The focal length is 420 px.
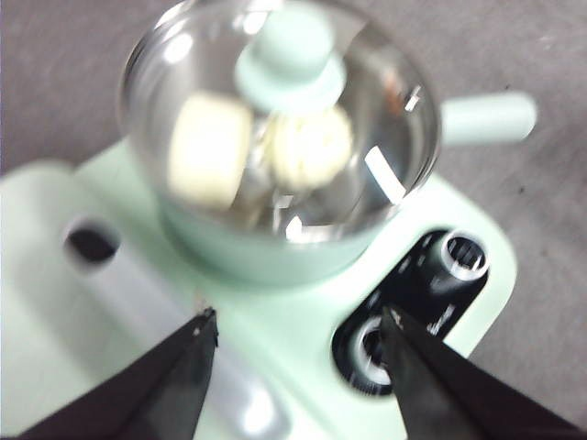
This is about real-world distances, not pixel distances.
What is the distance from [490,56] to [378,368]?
381 millimetres

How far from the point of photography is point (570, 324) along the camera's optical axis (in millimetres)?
335

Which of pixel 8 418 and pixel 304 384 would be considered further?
pixel 304 384

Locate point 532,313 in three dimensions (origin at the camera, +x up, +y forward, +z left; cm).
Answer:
(-7.5, 33.4, -18.5)

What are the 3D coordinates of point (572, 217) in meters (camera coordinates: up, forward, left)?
(0.003, 0.379, -0.246)

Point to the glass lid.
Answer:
(274,118)

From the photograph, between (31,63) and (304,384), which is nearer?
(304,384)

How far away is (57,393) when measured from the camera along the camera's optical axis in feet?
0.611

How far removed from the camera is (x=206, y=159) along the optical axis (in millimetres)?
209

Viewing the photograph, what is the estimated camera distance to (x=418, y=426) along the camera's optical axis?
94mm

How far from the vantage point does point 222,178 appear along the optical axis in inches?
8.14

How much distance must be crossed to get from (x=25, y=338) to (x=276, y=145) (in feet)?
0.496

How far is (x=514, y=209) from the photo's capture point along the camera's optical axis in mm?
374

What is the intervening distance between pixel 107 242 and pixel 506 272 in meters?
0.246

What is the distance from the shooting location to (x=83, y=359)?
0.193 m

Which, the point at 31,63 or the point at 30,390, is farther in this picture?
the point at 31,63

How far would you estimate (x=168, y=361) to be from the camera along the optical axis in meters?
0.089

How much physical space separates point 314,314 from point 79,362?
0.125m
